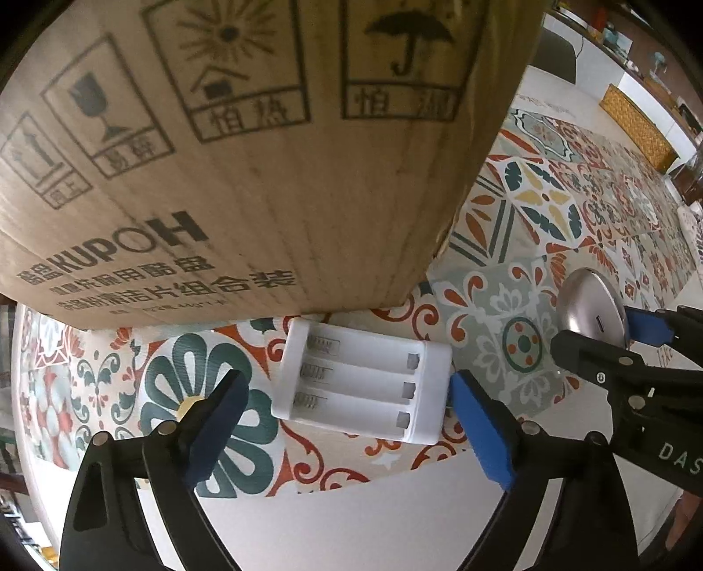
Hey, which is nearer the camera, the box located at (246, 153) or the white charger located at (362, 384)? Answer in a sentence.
The box is closest.
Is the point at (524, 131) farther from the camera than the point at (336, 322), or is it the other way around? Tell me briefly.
The point at (524, 131), I'd say.
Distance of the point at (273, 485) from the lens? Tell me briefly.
10.5 centimeters, roughly.
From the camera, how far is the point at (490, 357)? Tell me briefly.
12.6 centimeters, roughly.
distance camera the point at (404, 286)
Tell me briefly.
Roughly 10.4 centimeters from the viewpoint.
